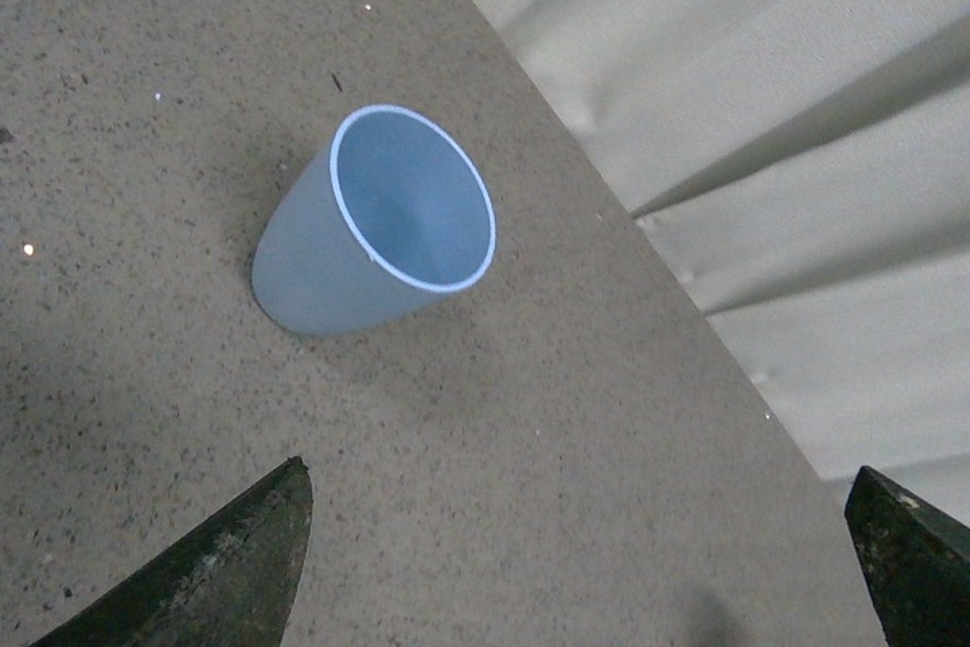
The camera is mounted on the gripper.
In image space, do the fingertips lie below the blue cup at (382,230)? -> yes
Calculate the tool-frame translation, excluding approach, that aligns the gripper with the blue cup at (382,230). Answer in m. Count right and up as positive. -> [-0.075, -0.031]
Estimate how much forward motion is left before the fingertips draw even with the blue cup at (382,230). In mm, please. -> 235
